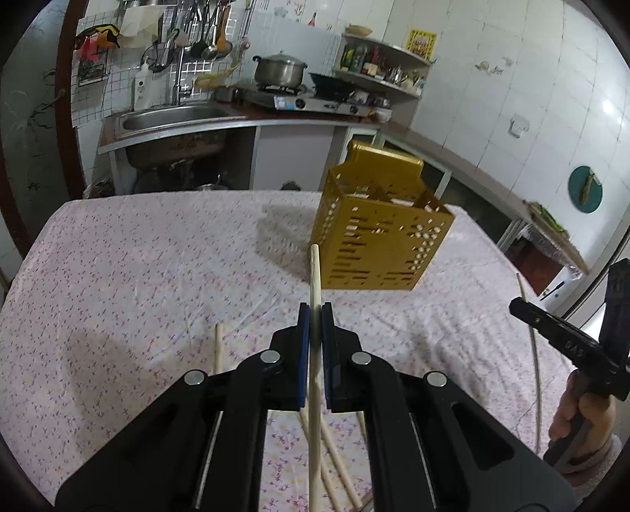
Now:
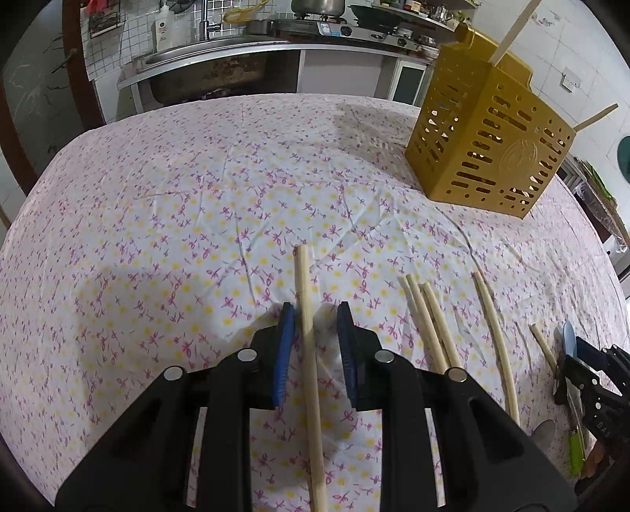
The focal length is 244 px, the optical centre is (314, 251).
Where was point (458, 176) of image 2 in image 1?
[333, 272]
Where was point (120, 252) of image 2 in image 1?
[115, 318]
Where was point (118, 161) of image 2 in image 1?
[105, 246]
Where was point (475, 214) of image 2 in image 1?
[354, 296]
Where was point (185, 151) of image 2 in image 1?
[153, 249]
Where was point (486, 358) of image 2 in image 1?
hidden
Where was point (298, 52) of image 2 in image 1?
[254, 128]
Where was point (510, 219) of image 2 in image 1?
[393, 293]
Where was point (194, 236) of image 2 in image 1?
[160, 313]
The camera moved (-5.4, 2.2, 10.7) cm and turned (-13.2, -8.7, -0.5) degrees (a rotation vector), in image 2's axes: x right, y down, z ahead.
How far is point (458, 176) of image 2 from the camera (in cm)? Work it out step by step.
Match in image 1: (333, 272)
Lens distortion: too large to triangulate
Estimated depth: about 16.9 cm
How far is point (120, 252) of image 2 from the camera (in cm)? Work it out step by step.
Match in image 1: (115, 318)
Lens distortion: too large to triangulate
Estimated depth: about 12.5 cm
